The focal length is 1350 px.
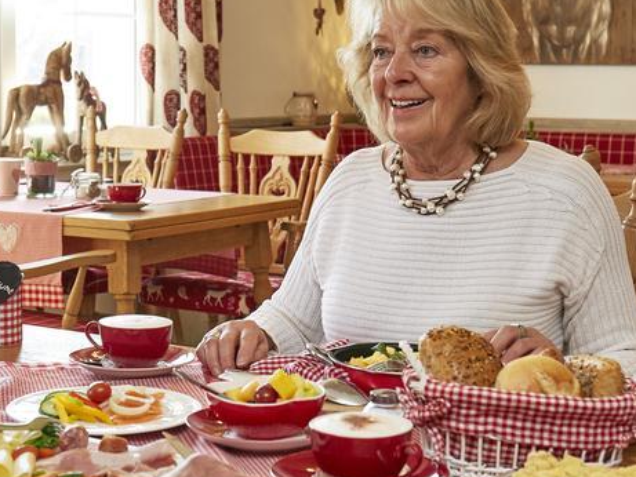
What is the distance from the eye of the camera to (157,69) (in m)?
5.87

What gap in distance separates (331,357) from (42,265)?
136cm

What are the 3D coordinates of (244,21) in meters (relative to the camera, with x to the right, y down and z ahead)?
(-0.35, -1.05, 6.54)

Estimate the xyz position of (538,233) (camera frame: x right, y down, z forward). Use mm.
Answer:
(316, -7, 1971)

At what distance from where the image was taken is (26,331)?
1989 millimetres

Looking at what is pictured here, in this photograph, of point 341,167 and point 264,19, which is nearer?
point 341,167

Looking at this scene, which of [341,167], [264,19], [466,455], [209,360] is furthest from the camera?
[264,19]

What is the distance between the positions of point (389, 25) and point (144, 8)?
12.7ft

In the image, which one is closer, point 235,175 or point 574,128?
point 235,175

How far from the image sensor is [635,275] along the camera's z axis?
2.30 metres

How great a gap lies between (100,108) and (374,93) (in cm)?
313

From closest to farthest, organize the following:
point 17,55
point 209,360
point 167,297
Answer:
point 209,360 → point 167,297 → point 17,55

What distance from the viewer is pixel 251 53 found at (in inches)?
260

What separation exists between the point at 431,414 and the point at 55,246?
252cm

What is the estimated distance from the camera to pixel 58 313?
3996 millimetres

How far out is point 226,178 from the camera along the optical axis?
486 cm

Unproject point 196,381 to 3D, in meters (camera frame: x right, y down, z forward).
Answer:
(-0.15, 0.17, 1.63)

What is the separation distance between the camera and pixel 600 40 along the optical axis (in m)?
6.64

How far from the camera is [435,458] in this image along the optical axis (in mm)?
1332

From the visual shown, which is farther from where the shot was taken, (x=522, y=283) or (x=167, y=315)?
(x=167, y=315)

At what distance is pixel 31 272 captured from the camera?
9.14 feet

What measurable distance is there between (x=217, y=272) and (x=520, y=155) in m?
2.62

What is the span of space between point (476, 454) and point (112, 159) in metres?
4.07
